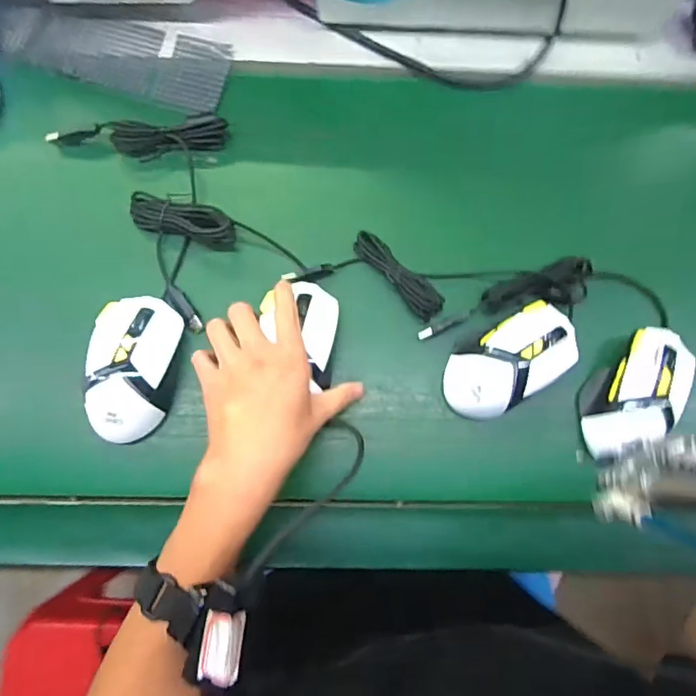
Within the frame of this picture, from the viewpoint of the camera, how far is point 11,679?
2.218ft

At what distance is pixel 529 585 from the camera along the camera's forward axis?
1.844 ft

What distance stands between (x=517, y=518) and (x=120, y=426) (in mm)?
342

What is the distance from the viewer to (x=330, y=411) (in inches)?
15.75

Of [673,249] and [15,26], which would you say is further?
[673,249]

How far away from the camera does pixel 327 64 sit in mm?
504

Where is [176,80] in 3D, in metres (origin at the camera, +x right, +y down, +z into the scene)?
(-0.161, -0.251, 0.507)

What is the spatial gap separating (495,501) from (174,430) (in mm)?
290

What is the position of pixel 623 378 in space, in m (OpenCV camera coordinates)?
(0.230, 0.026, 0.393)

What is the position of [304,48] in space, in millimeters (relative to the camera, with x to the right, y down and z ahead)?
(-40, -283, 506)

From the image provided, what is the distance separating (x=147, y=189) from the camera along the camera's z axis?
19.47 inches

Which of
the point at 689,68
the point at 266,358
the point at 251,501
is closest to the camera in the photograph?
the point at 251,501

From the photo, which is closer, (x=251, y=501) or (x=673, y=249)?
(x=251, y=501)

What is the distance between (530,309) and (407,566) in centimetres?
24.6

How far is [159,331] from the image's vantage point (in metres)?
0.424

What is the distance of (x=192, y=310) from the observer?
445 millimetres

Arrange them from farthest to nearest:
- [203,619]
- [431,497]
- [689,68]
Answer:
1. [689,68]
2. [431,497]
3. [203,619]

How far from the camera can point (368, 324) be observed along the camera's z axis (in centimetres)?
43.8

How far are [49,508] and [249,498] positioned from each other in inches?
7.94

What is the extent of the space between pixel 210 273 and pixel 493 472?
31.4 cm

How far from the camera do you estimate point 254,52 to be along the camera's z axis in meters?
0.508

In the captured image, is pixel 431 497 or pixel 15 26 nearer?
pixel 431 497

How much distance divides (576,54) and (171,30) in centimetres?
39.2
